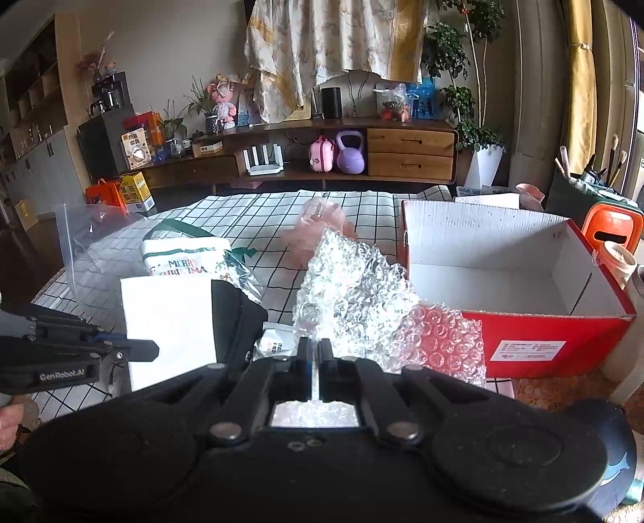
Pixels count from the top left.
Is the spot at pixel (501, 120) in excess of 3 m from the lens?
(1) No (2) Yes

1

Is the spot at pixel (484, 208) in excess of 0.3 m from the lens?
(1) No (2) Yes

2

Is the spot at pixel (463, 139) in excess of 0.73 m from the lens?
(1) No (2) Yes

2

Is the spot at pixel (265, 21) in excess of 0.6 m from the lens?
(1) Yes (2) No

1

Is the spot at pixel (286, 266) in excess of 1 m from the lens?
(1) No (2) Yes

1

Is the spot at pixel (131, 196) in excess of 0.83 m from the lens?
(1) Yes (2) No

1

